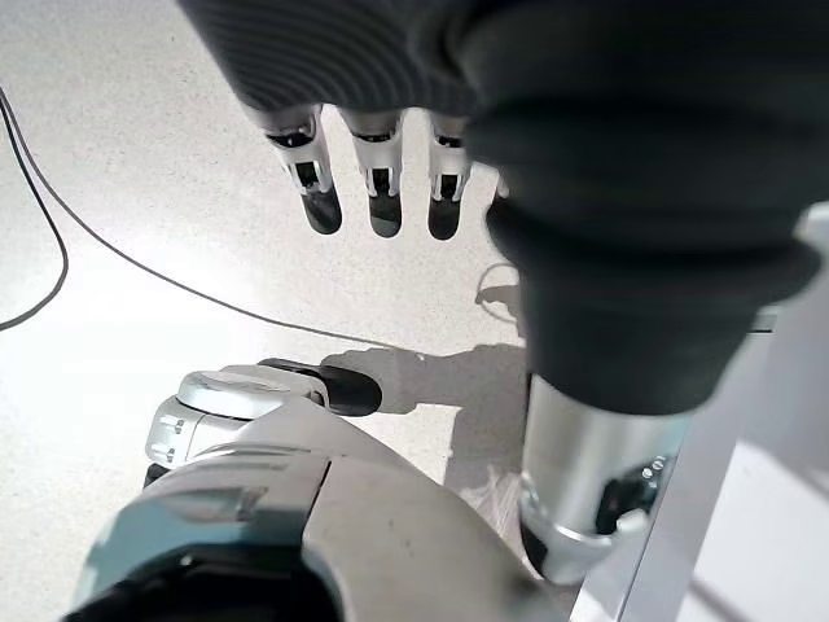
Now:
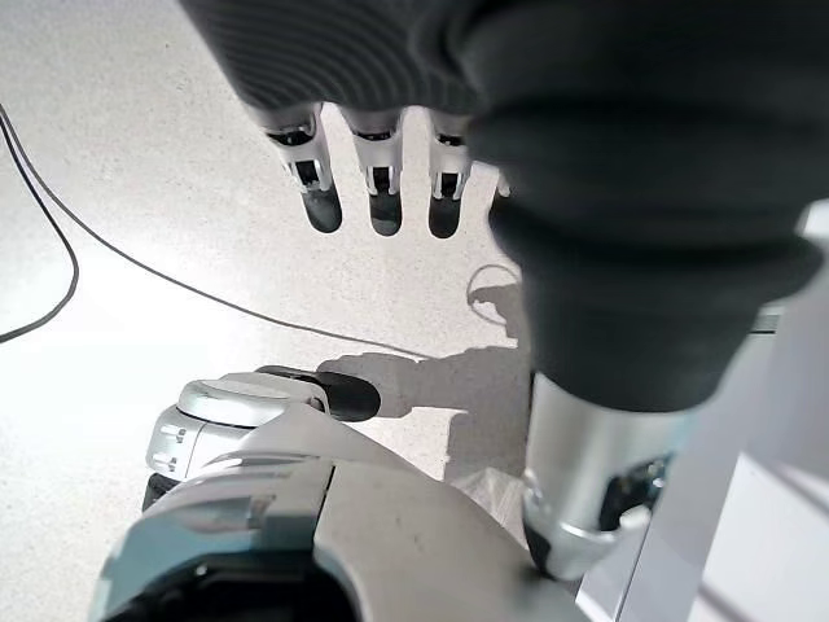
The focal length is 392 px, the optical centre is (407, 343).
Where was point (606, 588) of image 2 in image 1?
[609, 589]
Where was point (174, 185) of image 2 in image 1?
[178, 178]
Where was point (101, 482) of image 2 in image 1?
[105, 472]
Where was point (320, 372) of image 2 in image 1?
[322, 366]
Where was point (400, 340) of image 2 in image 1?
[403, 335]
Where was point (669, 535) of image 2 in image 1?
[672, 536]
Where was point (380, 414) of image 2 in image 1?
[381, 409]
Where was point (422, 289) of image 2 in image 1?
[426, 284]
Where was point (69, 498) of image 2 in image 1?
[73, 487]
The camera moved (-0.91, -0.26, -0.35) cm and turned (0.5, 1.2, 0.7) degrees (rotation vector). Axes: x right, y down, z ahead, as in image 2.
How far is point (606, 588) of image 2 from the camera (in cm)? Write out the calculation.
Same point in image 1: (609, 589)
Lens distortion: small
With the camera's turn undone = (609, 589) rotated by (-0.5, -1.2, -0.7) degrees = (603, 589)
Shift in x = 603 − 606 = -3 px, too small to triangulate
Depth ≈ 56.5 cm
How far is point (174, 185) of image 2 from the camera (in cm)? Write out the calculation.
Same point in image 1: (178, 178)
Lens distortion: small
With the camera's turn undone = (178, 178) rotated by (-0.5, -1.2, -0.7) degrees = (166, 183)
Shift in x = 166 − 174 = -8 px, too small to triangulate
Depth ≈ 59.3 cm
